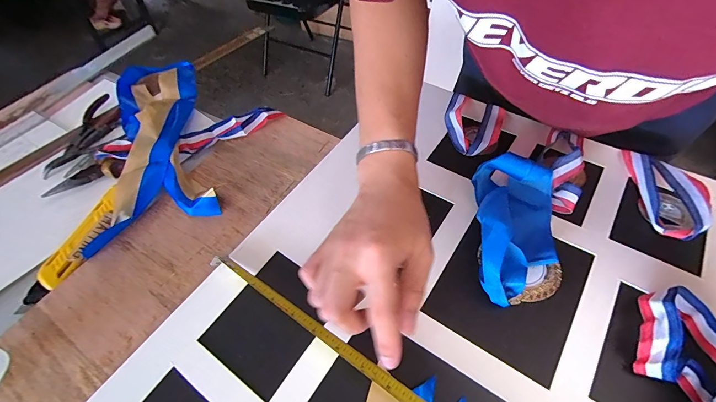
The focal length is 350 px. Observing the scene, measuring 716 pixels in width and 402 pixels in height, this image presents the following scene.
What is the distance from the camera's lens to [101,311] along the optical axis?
0.334 meters

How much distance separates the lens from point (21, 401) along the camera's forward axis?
0.963 ft

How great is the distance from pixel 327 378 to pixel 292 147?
0.280 meters

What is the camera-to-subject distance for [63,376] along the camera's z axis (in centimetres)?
30.3

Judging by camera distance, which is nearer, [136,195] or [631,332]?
[631,332]

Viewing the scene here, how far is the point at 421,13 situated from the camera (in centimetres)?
35.1

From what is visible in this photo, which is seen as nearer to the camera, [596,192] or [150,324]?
[150,324]

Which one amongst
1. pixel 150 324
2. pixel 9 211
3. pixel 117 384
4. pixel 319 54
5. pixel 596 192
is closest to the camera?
pixel 117 384

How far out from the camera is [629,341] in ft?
0.938

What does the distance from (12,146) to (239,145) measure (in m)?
0.320

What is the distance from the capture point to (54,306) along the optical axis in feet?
1.115

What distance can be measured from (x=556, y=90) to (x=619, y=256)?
17.5cm

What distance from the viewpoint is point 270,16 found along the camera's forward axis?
5.985 ft

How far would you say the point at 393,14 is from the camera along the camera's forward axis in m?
0.325

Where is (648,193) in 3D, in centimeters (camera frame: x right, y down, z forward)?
(30.1, -0.8, 35.7)

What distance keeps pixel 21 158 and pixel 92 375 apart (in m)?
0.347

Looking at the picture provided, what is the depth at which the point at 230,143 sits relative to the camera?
460mm

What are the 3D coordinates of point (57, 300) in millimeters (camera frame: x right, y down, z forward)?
(-299, 100, 343)

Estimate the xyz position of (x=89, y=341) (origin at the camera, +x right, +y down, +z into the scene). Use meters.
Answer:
(-0.249, 0.131, 0.320)

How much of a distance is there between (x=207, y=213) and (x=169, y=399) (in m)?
0.184

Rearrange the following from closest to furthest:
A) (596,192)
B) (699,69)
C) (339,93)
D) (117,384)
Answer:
(699,69), (117,384), (596,192), (339,93)

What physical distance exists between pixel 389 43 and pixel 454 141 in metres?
0.157

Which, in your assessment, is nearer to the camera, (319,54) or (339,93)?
(339,93)
